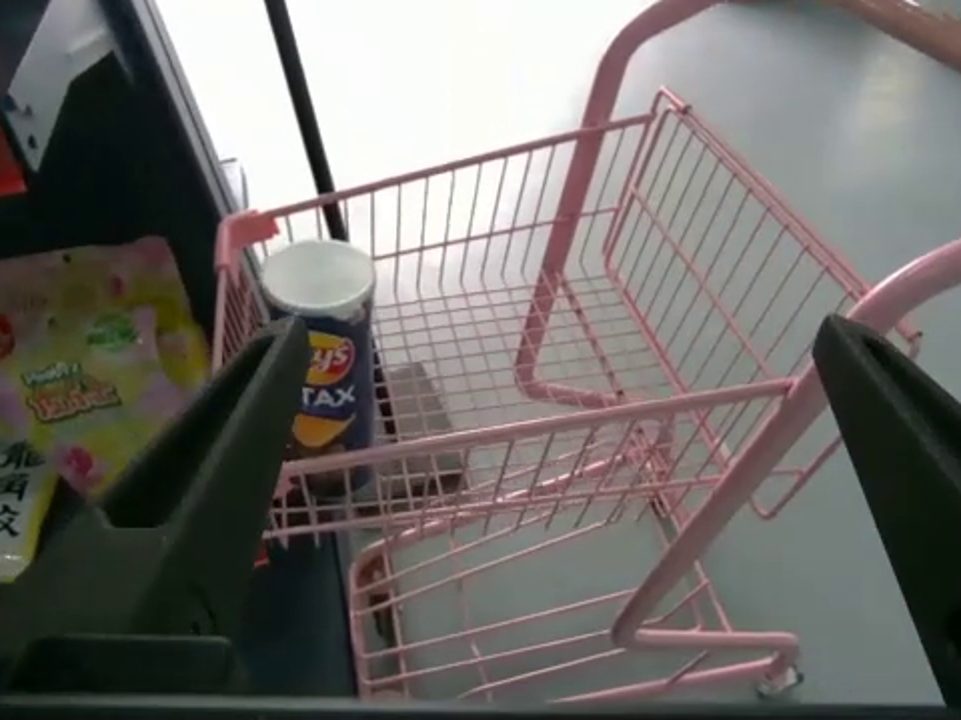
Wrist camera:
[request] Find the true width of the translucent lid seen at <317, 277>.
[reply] 6.5 cm
